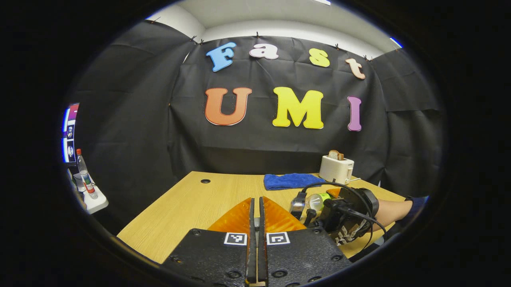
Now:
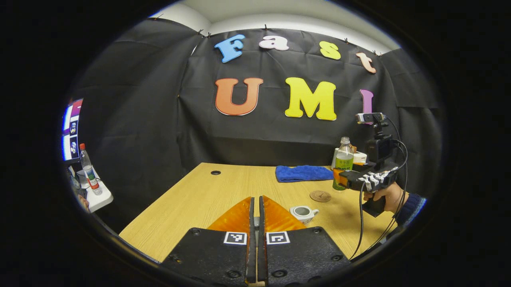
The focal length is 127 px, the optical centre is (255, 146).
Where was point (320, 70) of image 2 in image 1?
[308, 79]
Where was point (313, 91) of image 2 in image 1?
[300, 101]
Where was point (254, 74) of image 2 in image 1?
[243, 83]
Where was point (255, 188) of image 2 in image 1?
[244, 195]
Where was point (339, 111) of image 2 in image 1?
[326, 119]
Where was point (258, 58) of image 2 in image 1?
[248, 67]
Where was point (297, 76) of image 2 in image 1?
[285, 85]
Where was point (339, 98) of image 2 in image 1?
[326, 106]
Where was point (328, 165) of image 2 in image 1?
[316, 173]
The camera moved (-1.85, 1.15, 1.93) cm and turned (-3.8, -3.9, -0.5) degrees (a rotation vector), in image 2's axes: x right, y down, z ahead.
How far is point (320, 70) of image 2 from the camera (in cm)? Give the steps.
In image 1: (308, 79)
Lens distortion: too large to triangulate
Depth by eye ≈ 64.0 cm
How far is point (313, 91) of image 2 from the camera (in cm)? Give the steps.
In image 1: (300, 101)
Lens distortion: too large to triangulate
Depth by eye ≈ 67.5 cm
